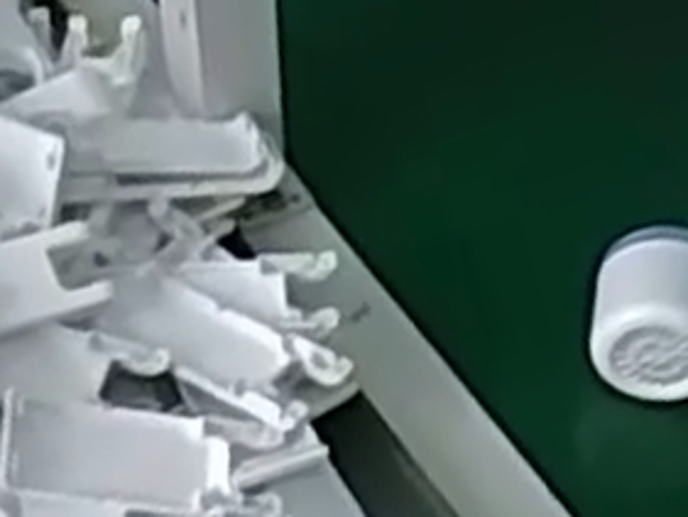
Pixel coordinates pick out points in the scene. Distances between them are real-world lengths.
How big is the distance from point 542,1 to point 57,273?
0.49m

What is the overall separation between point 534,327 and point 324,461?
1.599 feet

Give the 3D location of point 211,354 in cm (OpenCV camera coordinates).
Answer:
(-5.2, 3.8, 71.7)

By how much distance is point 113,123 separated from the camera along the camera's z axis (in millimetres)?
796

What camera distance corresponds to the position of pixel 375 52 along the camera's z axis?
1.16 meters

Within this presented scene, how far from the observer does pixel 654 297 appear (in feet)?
2.41

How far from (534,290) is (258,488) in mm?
499

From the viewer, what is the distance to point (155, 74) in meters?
0.84

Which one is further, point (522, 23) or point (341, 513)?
point (522, 23)

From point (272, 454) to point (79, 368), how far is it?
8.2 cm

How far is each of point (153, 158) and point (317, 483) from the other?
177 millimetres

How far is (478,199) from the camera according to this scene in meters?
1.14

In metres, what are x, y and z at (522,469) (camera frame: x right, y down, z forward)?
(0.074, 0.087, 0.734)

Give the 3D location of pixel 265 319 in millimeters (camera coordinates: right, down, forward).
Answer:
(-32, 25, 733)

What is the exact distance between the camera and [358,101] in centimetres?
116.9

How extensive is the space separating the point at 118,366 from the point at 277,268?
0.09 metres

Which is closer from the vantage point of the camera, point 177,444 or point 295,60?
point 177,444

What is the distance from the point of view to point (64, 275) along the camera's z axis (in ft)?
2.39

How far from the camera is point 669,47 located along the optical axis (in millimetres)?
1083

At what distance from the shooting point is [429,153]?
1.15m

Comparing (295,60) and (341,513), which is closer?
(341,513)
